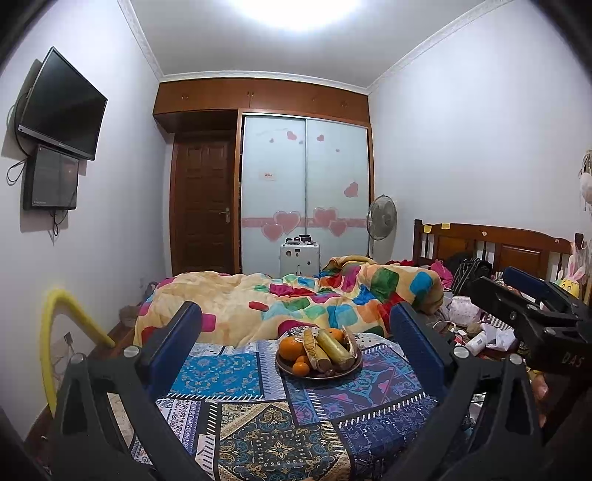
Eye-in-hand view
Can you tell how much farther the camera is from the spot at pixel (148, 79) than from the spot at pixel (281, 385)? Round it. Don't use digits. one hundred fourteen centimetres
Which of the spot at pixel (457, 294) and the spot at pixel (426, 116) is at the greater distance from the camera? the spot at pixel (426, 116)
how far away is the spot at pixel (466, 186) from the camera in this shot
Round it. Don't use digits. one hundred twenty-five centimetres
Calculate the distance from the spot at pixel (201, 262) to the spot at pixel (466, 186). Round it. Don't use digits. two hundred ninety-five centimetres
